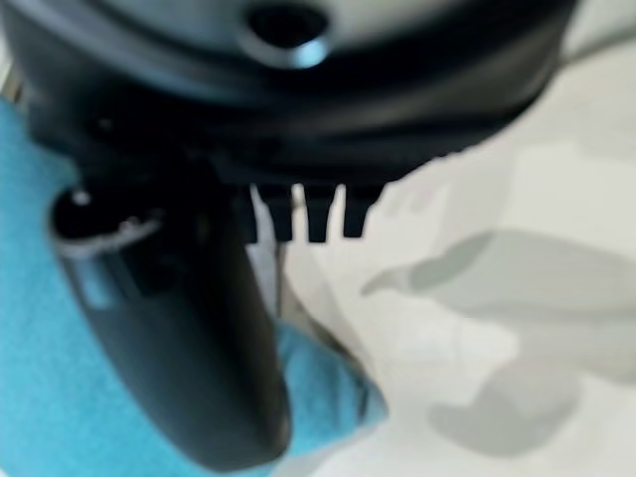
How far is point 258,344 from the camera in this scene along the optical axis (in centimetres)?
7.8

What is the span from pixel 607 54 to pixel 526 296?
188 millimetres

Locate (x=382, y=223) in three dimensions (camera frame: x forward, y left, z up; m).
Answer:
(0.332, -0.072, 0.029)

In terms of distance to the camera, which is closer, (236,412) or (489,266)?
(236,412)

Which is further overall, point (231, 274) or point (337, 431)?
point (337, 431)

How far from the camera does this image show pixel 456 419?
0.243m

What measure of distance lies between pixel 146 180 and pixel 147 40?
0.024 meters

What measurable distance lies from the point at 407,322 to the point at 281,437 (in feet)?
0.730

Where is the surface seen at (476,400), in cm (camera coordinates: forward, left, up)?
(23.4, -12.4, -11.8)

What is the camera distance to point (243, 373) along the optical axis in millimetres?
74

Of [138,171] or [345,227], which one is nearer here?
[138,171]

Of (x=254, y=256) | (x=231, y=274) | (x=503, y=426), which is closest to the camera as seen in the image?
(x=231, y=274)

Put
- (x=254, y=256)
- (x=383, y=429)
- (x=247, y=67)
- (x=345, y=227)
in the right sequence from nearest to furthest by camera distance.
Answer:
(x=247, y=67)
(x=345, y=227)
(x=383, y=429)
(x=254, y=256)

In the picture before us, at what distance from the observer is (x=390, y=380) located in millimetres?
294

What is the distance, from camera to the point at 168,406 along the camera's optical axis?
2.79 inches

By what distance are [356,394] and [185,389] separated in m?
0.219

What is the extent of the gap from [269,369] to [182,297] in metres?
0.036

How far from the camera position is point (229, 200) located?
0.233 ft

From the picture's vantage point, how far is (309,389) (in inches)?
9.82

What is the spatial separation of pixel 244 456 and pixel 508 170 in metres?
0.268

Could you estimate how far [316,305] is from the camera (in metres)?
0.386

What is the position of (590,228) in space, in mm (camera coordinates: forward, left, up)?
(200, -183, 14)

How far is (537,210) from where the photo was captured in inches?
8.85
